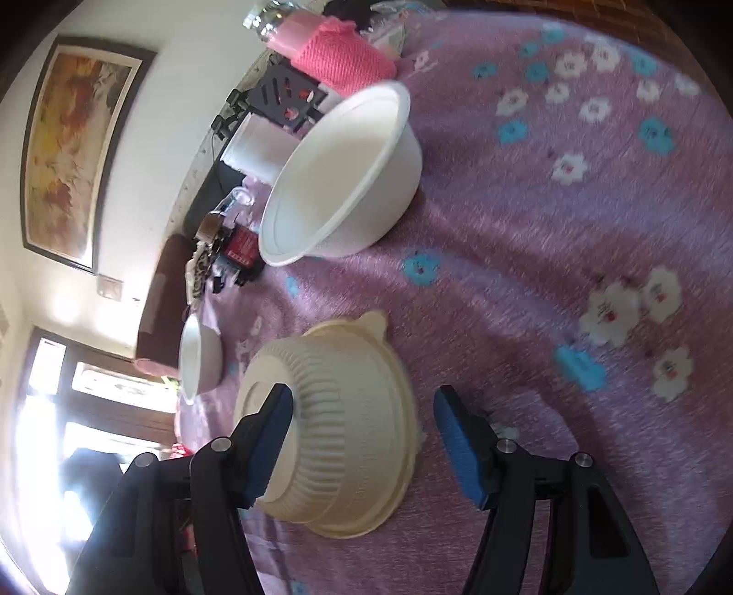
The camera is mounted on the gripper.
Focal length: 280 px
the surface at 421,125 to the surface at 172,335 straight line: 1636 millimetres.
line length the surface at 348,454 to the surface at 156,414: 3525 millimetres.
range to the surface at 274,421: 98 millimetres.
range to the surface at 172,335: 1336 millimetres.
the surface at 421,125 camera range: 178 millimetres.
